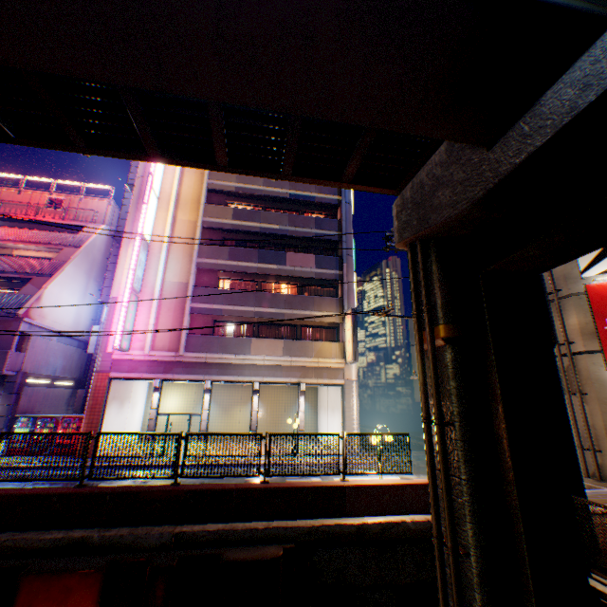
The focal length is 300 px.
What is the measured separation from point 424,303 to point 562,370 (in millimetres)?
13257

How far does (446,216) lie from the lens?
270 inches

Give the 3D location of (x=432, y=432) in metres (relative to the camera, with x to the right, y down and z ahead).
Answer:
(3.34, 3.36, 7.88)

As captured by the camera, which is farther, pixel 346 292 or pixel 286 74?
pixel 346 292

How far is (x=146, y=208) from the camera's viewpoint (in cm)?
1911

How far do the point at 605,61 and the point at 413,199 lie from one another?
462 centimetres

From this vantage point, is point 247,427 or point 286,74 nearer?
point 286,74

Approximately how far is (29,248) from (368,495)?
28110 millimetres

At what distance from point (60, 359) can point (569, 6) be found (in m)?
26.9

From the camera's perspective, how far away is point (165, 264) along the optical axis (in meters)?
19.9

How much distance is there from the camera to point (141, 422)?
23469mm

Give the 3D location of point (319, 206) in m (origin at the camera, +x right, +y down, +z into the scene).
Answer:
(1.27, -7.90, 24.66)

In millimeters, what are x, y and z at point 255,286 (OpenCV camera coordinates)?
(-3497, -1212, 22156)

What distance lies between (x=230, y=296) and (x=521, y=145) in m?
17.2

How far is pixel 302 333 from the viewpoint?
71.3 ft

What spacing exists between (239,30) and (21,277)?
2303cm

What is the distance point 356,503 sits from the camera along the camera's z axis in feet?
27.1

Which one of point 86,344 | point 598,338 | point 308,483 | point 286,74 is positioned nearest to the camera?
point 286,74

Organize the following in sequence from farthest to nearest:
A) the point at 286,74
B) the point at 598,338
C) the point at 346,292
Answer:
the point at 346,292 → the point at 598,338 → the point at 286,74

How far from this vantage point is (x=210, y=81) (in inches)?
182

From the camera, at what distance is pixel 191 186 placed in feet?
72.1

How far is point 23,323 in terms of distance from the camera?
16922mm
